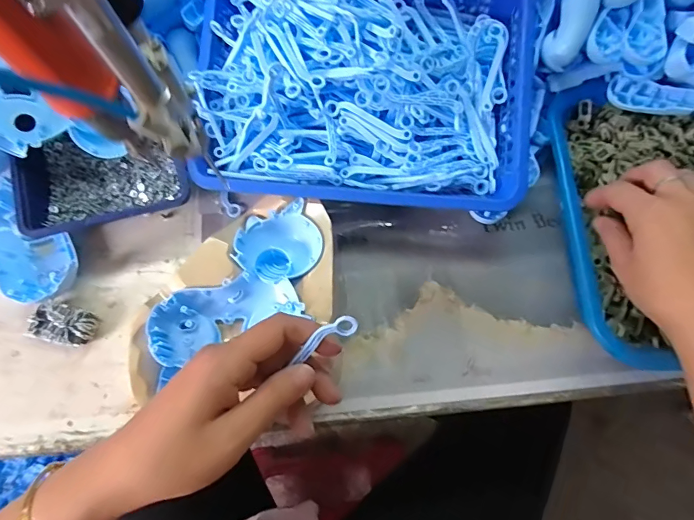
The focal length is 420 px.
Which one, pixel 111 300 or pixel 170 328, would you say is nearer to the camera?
pixel 170 328

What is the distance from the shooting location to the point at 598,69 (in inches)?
14.80

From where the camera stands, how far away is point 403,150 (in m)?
0.367

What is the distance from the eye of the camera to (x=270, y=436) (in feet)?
3.307

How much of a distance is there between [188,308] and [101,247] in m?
0.131

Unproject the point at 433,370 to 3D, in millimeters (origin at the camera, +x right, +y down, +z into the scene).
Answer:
(75, 96, 368)

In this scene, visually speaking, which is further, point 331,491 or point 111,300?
point 331,491

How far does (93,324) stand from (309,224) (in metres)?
0.212

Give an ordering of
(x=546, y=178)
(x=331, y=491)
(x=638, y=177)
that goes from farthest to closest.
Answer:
1. (x=331, y=491)
2. (x=546, y=178)
3. (x=638, y=177)

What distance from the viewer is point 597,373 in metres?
0.366

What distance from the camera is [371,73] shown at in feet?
1.142

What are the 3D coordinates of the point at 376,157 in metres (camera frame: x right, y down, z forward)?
(0.027, -0.093, 0.378)

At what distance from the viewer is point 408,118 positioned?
362mm

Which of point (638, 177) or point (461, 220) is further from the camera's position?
point (461, 220)

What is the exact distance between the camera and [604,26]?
1.149 feet

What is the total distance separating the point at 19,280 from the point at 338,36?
35.2 centimetres

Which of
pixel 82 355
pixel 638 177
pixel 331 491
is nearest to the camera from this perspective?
pixel 638 177

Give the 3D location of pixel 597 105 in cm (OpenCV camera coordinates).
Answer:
(23.7, -14.6, 39.2)

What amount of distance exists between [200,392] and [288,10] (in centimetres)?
32.1

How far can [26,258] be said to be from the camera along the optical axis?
0.387m

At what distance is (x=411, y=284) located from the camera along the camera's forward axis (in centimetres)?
38.9

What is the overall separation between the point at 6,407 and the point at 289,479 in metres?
0.745

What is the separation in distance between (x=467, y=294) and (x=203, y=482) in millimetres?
261
